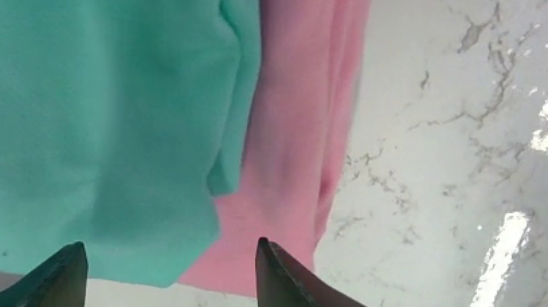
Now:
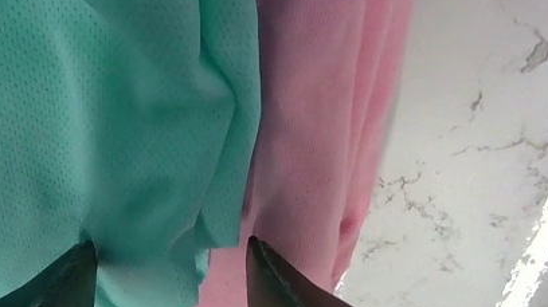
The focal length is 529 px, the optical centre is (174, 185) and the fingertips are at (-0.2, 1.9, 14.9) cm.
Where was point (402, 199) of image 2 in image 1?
[367, 174]
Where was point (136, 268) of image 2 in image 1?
[151, 218]
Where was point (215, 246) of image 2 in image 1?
[226, 185]
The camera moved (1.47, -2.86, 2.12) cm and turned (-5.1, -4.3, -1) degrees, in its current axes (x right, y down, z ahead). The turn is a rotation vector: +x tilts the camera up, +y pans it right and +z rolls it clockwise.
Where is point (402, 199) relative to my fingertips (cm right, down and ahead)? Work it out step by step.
Same point in image 1: (367, 174)
Lens distortion: small
Without the rotation = (367, 174) rotated by (5.1, 4.3, 1) degrees = (415, 129)
Parallax in y = 129 - 199 = -70 px
Pixels from centre = 129 - 185 = -56 px
Depth = (focal length × move down - pixels from centre × move ahead) / parallax = (529 × (-2.86) - (-56) × 2.12) / (-70) = (-1512.94 - (-118.72)) / (-70) = -1394.22 / (-70) = 19.9 cm
Right of the camera = (x - centre x) × depth / focal length = (402 - 174) × 19.9 / 529 = 8.6 cm
Down from the camera = (y - centre y) × depth / focal length = (199 - 185) × 19.9 / 529 = 0.5 cm
Offset = (right, down, depth) - fingertips = (8.6, 0.5, 19.9) - (-0.2, 1.9, 14.9) = (8.8, -1.4, 5.0) cm
Between the fingers? no
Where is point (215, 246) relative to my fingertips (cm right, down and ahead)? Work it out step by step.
Same point in image 1: (226, 185)
Lens distortion: small
Without the rotation = (226, 185) rotated by (5.1, 4.3, 1) degrees = (267, 139)
Parallax in y = 139 - 246 = -107 px
Pixels from centre = 139 - 185 = -46 px
Depth = (focal length × move down - pixels from centre × move ahead) / parallax = (529 × (-2.86) - (-46) × 2.12) / (-107) = (-1512.94 - (-97.52)) / (-107) = -1415.42 / (-107) = 13.2 cm
Right of the camera = (x - centre x) × depth / focal length = (215 - 174) × 13.2 / 529 = 1.0 cm
Down from the camera = (y - centre y) × depth / focal length = (246 - 185) × 13.2 / 529 = 1.5 cm
Offset = (right, down, depth) - fingertips = (1.0, 1.5, 13.2) - (-0.2, 1.9, 14.9) = (1.2, -0.4, -1.7) cm
Between the fingers? maybe
